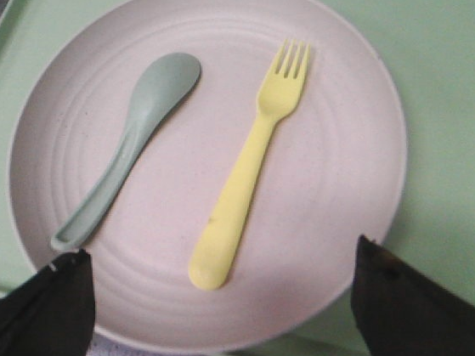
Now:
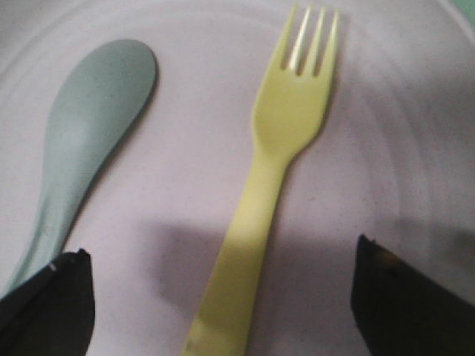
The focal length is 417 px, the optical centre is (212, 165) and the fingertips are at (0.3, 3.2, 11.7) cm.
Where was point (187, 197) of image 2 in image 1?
[213, 142]
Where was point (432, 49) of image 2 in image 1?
[358, 66]
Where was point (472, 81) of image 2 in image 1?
[377, 80]
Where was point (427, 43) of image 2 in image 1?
[356, 63]
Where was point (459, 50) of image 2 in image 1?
[370, 64]
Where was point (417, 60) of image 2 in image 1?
[351, 73]
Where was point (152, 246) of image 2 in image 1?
[190, 169]
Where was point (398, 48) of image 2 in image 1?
[341, 67]
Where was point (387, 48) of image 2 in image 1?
[336, 67]
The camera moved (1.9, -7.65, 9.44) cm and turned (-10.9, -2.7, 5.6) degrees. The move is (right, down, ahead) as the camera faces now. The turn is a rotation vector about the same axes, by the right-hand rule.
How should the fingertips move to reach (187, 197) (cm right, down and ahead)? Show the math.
Same point in image 1: (213, 142)
Lens distortion: small
Without the rotation = (213, 142) rotated by (10.9, 2.7, -5.6) degrees = (227, 60)
Parallax in y = 60 − 197 = -137 px
Pixels from centre = 60 − 165 = -105 px
Depth = (focal length × move down − pixels from centre × move ahead) / parallax = (417 × (-7.65) − (-105) × 9.44) / (-137) = (-3190.05 − (-991.2)) / (-137) = -2198.85 / (-137) = 16.1 cm
Right of the camera = (x − centre x) × depth / focal length = (187 − 212) × 16.1 / 417 = -1.0 cm
Down from the camera = (y − centre y) × depth / focal length = (197 − 165) × 16.1 / 417 = 1.2 cm
From the fingertips = (right, down, depth) − fingertips = (-1.0, 1.2, 16.1) − (0.3, 3.2, 11.7) = (-1.3, -2.0, 4.4) cm
If I closed now, would that point be between the fingertips? no
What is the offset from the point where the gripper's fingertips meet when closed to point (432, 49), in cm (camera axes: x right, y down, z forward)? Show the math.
Same point in image 1: (358, 66)
Lens distortion: small
Without the rotation = (358, 66) rotated by (10.9, 2.7, -5.6) degrees = (376, -42)
Parallax in y = -42 − 49 = -91 px
Pixels from centre = -42 − 165 = -207 px
Depth = (focal length × move down − pixels from centre × move ahead) / parallax = (417 × (-7.65) − (-207) × 9.44) / (-91) = (-3190.05 − (-1954.08)) / (-91) = -1235.97 / (-91) = 13.6 cm
Right of the camera = (x − centre x) × depth / focal length = (432 − 212) × 13.6 / 417 = 7.2 cm
Down from the camera = (y − centre y) × depth / focal length = (49 − 165) × 13.6 / 417 = -3.8 cm
From the fingertips = (right, down, depth) − fingertips = (7.2, -3.8, 13.6) − (0.3, 3.2, 11.7) = (6.9, -7.0, 1.9) cm
If I closed now, would that point be between the fingertips? no
